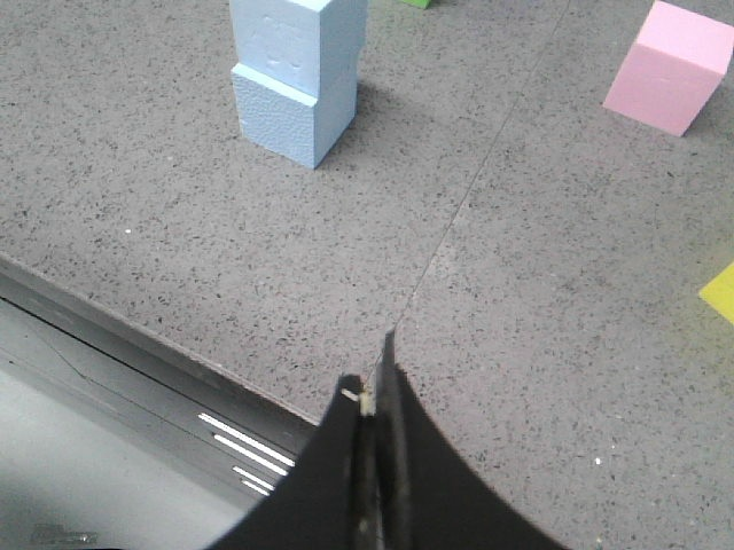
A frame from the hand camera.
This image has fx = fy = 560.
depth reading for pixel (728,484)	0.297 m
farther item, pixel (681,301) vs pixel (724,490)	pixel (681,301)
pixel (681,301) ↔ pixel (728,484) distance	0.108 m
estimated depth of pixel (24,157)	0.382 m
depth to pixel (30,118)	0.401 m
